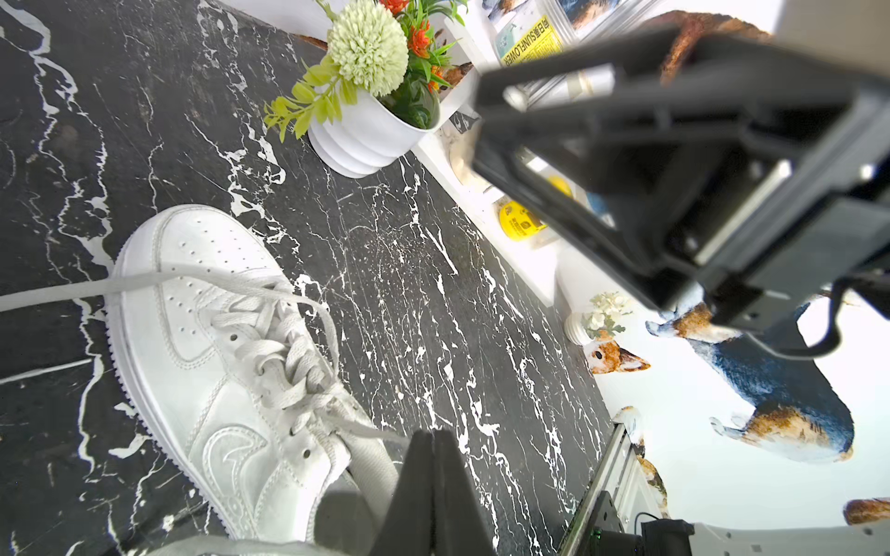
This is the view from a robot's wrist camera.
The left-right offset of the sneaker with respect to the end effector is 4.1 inches to the left.
